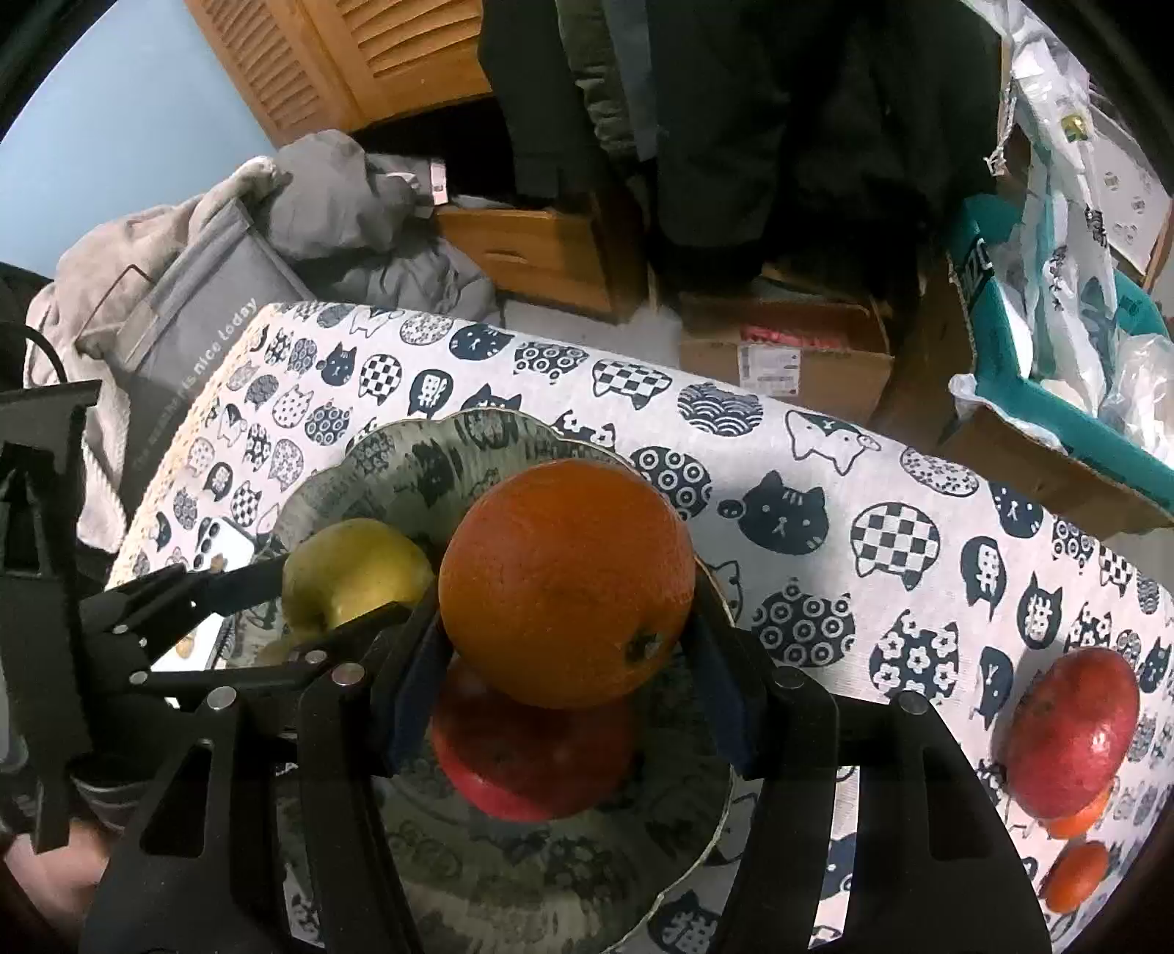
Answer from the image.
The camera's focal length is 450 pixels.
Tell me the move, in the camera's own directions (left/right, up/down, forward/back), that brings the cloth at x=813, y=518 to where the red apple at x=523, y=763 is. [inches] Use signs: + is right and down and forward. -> -4.6, 2.7, -2.1
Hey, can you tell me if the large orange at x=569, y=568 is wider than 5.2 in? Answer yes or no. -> no
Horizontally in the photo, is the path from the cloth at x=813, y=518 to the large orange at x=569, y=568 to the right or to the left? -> left
